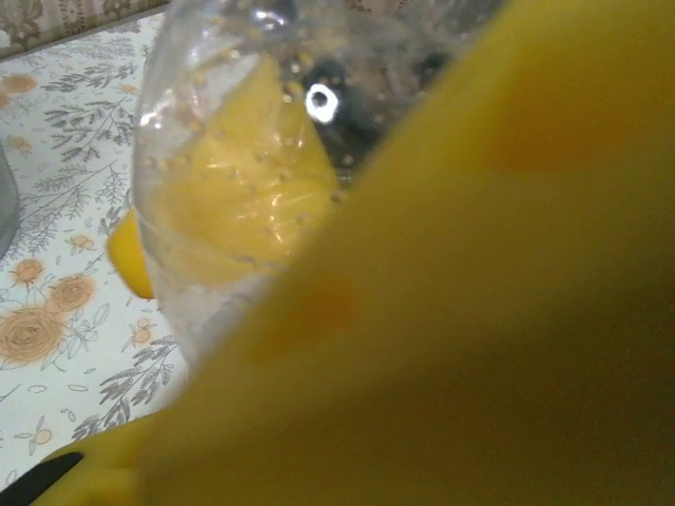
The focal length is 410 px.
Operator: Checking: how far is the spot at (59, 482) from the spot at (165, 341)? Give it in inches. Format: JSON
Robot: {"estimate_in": 11.7}
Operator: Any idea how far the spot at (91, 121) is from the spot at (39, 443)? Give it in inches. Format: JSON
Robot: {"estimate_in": 12.6}
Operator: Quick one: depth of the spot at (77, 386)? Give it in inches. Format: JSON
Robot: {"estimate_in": 11.6}
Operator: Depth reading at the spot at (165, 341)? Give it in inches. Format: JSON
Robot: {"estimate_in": 13.2}
